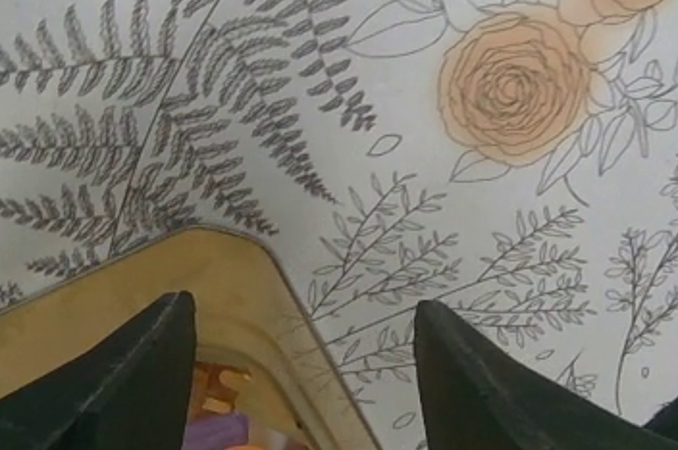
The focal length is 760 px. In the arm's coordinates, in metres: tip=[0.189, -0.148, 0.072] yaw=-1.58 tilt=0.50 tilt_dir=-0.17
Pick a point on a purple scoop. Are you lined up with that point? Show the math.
Purple scoop: at (207, 435)
Where the gripper would land: (288, 207)
Offset right in the image: about -0.025 m
Offset up in the image: about -0.068 m
Image right, in the arm's axes = (cos(yaw), sin(yaw)) = (cos(-1.58), sin(-1.58)) = (-0.009, -1.000)
Image up, in the arm's axes = (-sin(yaw), cos(yaw)) = (1.000, -0.009)
Move = offset right * image right + offset up * image up = -0.025 * (-0.009, -1.000) + (-0.068) * (1.000, -0.009) = (-0.068, 0.026) m
Target = tip + move = (0.189, -0.148) + (-0.068, 0.026) = (0.121, -0.122) m
Length of the move = sqrt((-0.068)^2 + 0.026^2) = 0.073 m
Lined up (within 0.02 m)? 0.073 >= 0.02, so no
